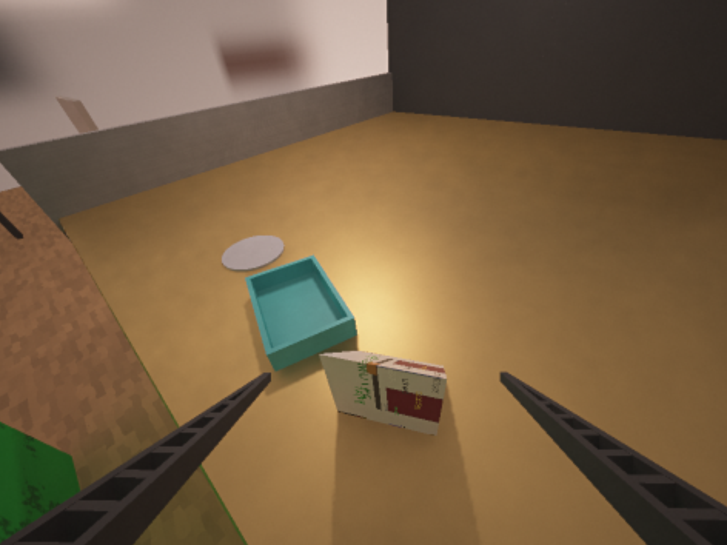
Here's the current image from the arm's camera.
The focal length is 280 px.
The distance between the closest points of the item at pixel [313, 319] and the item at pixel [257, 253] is 5.4 centimeters.
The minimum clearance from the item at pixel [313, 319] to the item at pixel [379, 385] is 2.0 centimeters.
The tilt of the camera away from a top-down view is 52°.
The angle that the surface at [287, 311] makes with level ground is 0°.
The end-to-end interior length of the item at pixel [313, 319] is 12.5 centimeters.
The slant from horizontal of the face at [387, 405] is 90°.
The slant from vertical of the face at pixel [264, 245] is 90°.
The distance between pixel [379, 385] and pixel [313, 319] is 15.2 centimeters.
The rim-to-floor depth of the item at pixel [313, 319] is 2.3 centimeters.
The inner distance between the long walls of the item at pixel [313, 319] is 8.2 centimeters.
